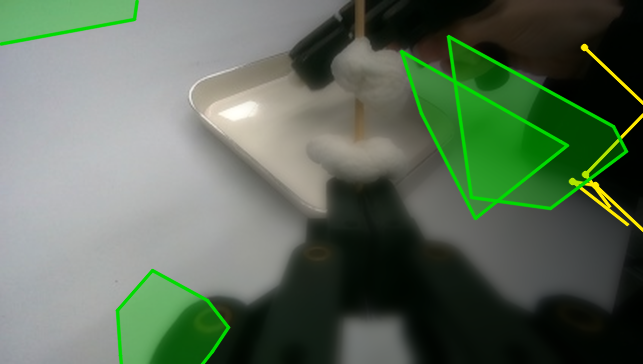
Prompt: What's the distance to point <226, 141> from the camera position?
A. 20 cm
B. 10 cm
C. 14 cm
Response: A

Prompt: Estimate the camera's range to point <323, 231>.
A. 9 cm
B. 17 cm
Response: A

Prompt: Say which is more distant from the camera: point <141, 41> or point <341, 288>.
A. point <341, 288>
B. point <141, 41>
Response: B

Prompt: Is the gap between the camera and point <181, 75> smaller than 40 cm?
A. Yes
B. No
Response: A

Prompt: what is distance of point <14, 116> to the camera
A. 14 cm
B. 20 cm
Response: B

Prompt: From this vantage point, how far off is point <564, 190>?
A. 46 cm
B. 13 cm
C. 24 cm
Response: C

